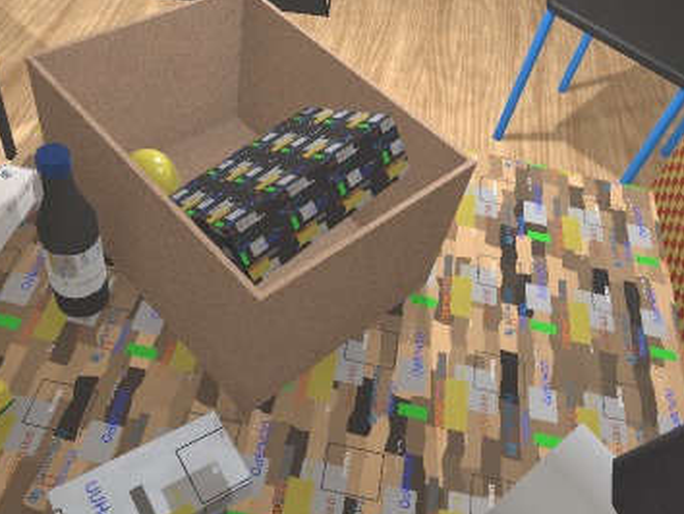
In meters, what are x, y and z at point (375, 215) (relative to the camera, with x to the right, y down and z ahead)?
(0.044, -0.055, 0.918)

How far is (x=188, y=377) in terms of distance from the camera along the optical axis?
78.1cm

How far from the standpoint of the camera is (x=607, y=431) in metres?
0.824

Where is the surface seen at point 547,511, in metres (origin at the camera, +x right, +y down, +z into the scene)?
(0.091, 0.113, 0.315)

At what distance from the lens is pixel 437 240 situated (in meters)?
0.833

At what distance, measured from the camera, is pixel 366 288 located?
0.766 m

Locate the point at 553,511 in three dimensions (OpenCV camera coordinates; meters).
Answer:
(0.094, 0.112, 0.314)

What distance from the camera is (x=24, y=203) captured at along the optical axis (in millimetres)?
871

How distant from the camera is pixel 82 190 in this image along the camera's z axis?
0.816m

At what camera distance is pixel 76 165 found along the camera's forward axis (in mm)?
788

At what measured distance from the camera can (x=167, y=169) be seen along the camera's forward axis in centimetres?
84.3

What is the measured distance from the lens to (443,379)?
832 mm
